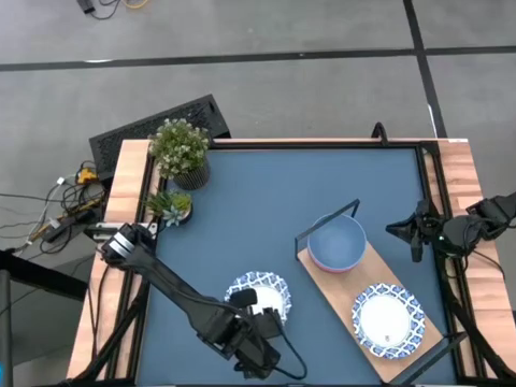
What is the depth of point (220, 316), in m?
0.59
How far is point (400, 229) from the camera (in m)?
0.86
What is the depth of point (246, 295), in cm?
77.4
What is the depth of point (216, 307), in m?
0.60
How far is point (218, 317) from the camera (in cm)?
58.9
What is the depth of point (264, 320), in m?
0.72
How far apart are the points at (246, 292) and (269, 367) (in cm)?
18.6
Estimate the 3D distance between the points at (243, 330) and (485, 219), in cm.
57.5
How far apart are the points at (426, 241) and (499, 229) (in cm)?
15.8
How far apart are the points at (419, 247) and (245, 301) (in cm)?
41.0
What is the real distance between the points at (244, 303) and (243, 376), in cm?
14.5
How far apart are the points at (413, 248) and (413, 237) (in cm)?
3.2
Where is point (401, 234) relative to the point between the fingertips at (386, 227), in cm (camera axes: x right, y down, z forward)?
2.9, 1.6, -3.2
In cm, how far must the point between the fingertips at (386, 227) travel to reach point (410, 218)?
6.4
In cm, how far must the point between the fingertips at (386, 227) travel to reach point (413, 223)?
6.8
